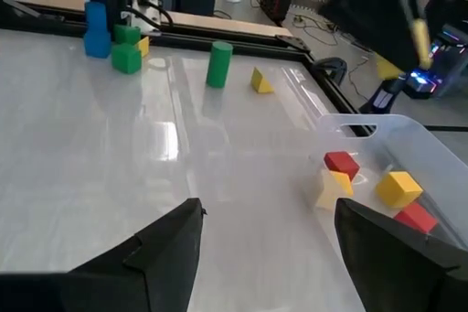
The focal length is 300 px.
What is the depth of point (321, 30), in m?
3.62
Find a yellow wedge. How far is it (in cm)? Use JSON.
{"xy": [261, 82], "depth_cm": 47.4}
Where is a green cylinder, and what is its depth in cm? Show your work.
Location: (218, 63)
Edge pixels: (215, 86), (223, 42)
Span in the image = sqrt((223 - 215)^2 + (86 - 42)^2) = 45 px
True span: about 6.5 cm
Distance = focal length * true span / span in the image = 300 * 6.5 / 45 = 43.3 cm
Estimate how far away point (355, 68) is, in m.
2.96
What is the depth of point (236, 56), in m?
0.57
